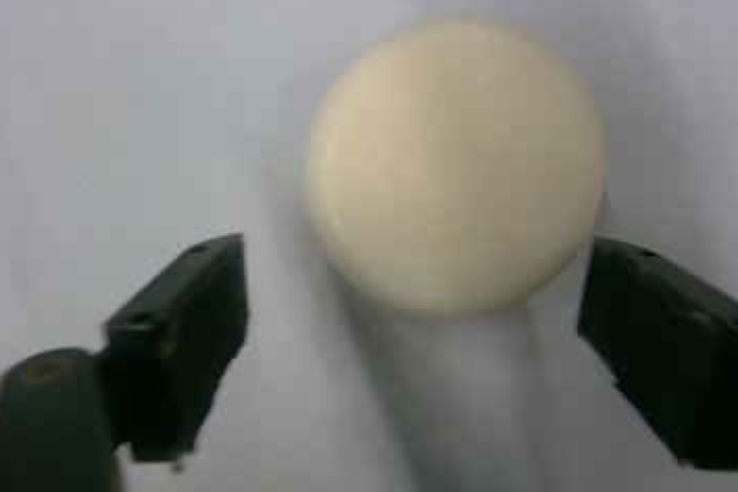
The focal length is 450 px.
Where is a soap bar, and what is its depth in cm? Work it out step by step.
Pixel: (455, 153)
Edges: (309, 168), (605, 168)
Apparent size = 605 - 309 = 296 px
Physical size ≈ 6.2 cm
Distance from the camera = focal length · physical size / apparent size = 450 · 6.2 / 296 = 9.4 cm
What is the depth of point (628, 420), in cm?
13.1
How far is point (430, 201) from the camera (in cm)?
9.3
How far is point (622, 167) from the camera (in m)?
0.127
